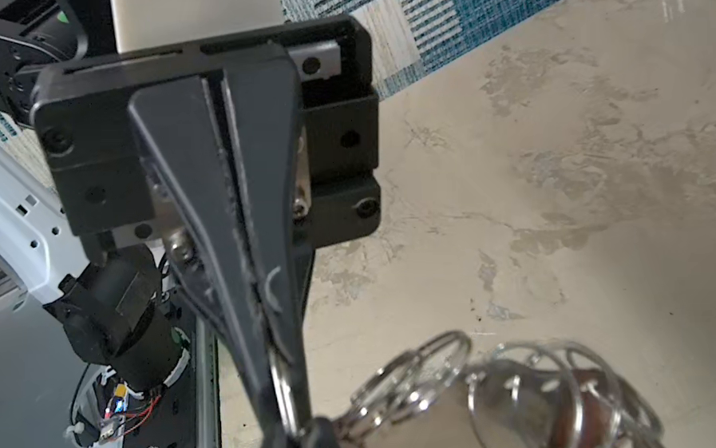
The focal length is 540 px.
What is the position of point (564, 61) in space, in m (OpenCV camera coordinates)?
(0.230, -0.176, 0.620)

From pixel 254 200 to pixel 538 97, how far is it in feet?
1.764

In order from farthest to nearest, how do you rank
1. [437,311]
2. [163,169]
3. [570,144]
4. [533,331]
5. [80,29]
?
1. [570,144]
2. [437,311]
3. [533,331]
4. [80,29]
5. [163,169]

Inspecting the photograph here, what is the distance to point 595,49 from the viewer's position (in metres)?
0.614

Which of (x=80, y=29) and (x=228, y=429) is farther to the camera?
(x=228, y=429)

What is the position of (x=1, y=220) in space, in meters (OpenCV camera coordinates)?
(-0.278, -0.002, 0.395)

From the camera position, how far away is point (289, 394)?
10.2 centimetres

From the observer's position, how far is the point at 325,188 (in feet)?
0.588

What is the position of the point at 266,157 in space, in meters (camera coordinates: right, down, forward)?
(-0.022, -0.015, 0.124)

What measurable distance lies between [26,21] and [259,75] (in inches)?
7.45

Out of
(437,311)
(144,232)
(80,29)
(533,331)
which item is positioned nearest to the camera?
(144,232)

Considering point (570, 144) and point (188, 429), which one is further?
point (570, 144)

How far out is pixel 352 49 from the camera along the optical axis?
0.166 m

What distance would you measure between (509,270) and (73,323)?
0.357 metres

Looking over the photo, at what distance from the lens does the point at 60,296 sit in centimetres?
42.4

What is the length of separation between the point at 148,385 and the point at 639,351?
39.8cm

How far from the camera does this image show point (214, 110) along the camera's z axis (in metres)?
0.132

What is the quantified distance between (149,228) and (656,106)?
1.634 ft

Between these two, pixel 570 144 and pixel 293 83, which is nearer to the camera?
pixel 293 83

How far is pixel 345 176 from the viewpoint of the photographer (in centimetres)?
18.2

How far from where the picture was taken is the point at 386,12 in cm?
72.6

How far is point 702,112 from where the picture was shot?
1.619 ft

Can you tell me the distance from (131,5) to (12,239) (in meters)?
0.346
